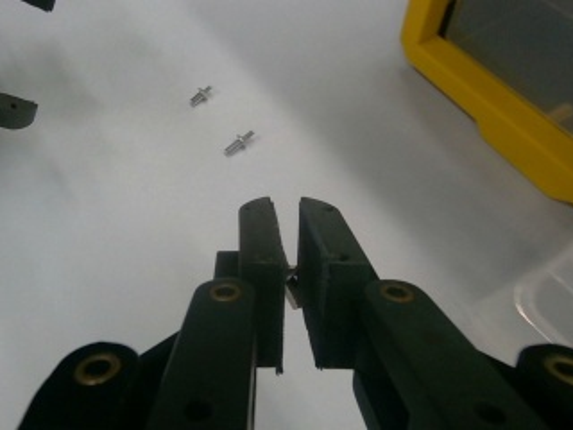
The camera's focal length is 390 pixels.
**Which is at less depth: the point at <509, 42> or the point at <255, 133>? Reply in plain English.**
The point at <509, 42> is closest.

**How far off is the point at <233, 244> from whoever took this picture in centimeters? A rough figure will do. Reply in plain English.**
22 cm from the camera.

**Say how far the point at <237, 194> is from the point at <509, 42>. In centimeters, please. A rough figure will do. Reply in plain English.**
I'd say 16 cm.

**What is the Euclidean distance between the point at <255, 133> and the point at <346, 262> in centimeters? A rough figure will do. Reply in plain English.**
My estimate is 18 cm.

